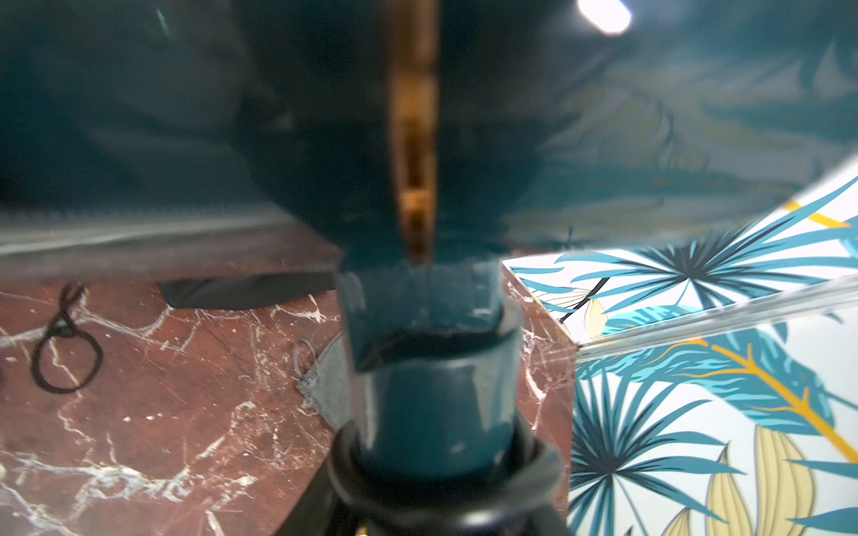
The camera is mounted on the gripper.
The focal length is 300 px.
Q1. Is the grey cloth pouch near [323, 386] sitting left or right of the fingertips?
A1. Looks like left.

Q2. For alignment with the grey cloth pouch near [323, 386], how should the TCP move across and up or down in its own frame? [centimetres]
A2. The gripper should go 11.8 centimetres left and 19.0 centimetres down.

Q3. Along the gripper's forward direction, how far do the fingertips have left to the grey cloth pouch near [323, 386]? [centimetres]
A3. Something like 19.3 centimetres.

